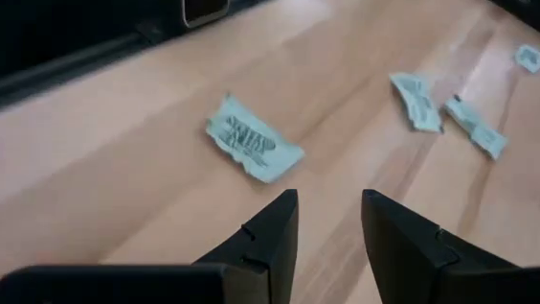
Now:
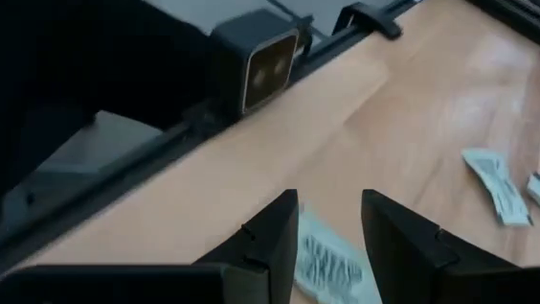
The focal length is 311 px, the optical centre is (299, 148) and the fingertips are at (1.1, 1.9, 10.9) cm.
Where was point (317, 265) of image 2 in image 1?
[237, 136]
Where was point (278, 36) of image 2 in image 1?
out of view
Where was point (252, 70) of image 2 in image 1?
out of view
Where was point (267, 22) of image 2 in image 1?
out of view
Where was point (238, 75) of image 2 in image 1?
out of view
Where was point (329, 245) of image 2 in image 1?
[250, 124]
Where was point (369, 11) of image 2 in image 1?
out of view
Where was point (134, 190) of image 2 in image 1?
[71, 82]
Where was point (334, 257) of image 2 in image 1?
[253, 134]
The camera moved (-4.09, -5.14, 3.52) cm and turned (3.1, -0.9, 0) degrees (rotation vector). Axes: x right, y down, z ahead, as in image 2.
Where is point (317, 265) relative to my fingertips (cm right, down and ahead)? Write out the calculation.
Match in image 1: (237, 136)
Lens distortion: small
Without the rotation = (237, 136) rotated by (-3.1, 0.9, 0) degrees = (242, 153)
Shift in y = 153 - 265 = -112 px
Pixels from centre = 153 - 148 = 5 px
Depth = (focal length · move down - pixels from centre · move ahead) / shift = (311 · (-5.14) - 5 · 3.52) / (-112) = (-1598.54 - 17.6) / (-112) = -1616.14 / (-112) = 14.4 cm
Right of the camera = (x - centre x) · depth / focal length = (317 - 299) · 14.4 / 311 = 0.8 cm
Down from the camera = (y - centre y) · depth / focal length = (265 - 148) · 14.4 / 311 = 5.4 cm
From the fingertips = (right, down, depth) - fingertips = (0.8, 5.4, 14.4) - (1.1, 1.9, 10.9) = (-0.3, 3.5, 3.5) cm
Between the fingers? no
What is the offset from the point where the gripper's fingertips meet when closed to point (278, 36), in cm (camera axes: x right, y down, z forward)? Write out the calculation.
Match in image 1: out of view, so can't triangulate
Estimated depth ≈ 16.3 cm
Right of the camera = (x - centre x) · depth / focal length = (278 - 299) · 16.3 / 311 = -1.1 cm
Down from the camera = (y - centre y) · depth / focal length = (36 - 148) · 16.3 / 311 = -5.9 cm
From the fingertips = (right, down, depth) - fingertips = (-1.1, -5.9, 16.3) - (1.1, 1.9, 10.9) = (-2.2, -7.8, 5.4) cm
Between the fingers? no
